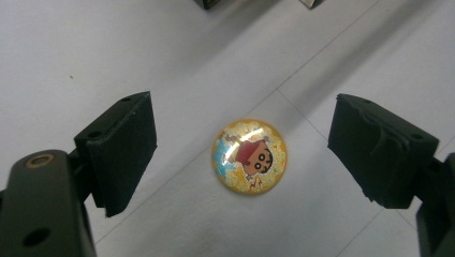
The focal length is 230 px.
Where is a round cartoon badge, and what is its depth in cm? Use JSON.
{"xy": [248, 149], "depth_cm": 13.5}
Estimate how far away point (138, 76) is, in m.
0.15
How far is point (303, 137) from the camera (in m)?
0.14
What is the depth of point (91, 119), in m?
0.15
